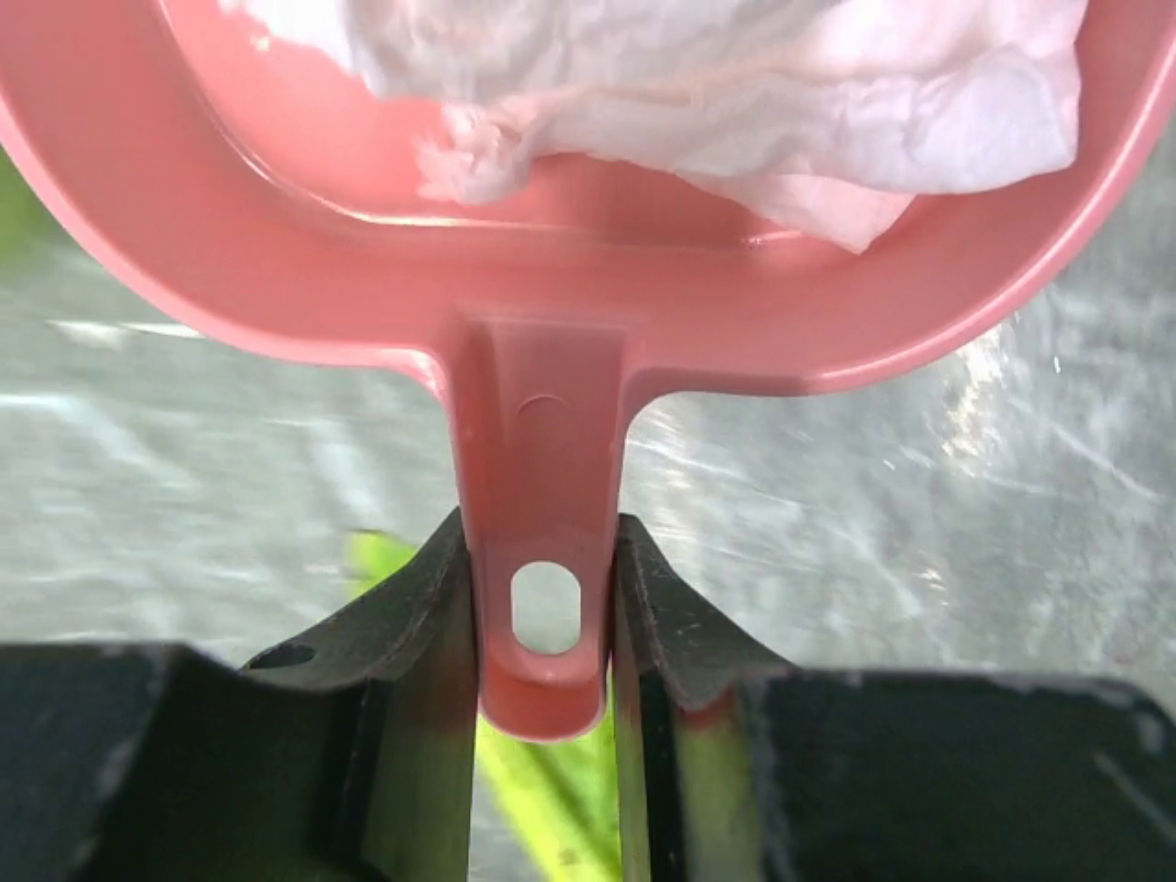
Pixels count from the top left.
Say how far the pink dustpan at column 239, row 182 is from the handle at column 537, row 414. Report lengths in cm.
About 6.2 centimeters
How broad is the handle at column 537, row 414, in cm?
About 2.5 centimeters
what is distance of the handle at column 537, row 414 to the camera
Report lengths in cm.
About 11.3 centimeters
